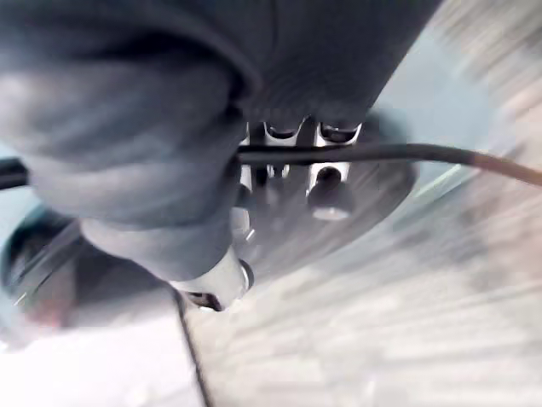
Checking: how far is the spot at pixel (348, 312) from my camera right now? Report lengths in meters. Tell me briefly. Looks like 0.694 meters.
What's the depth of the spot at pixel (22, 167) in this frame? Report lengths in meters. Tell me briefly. It's roughly 0.064 meters from the lens.
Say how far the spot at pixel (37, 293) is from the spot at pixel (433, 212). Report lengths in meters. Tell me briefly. They're about 0.627 meters apart.
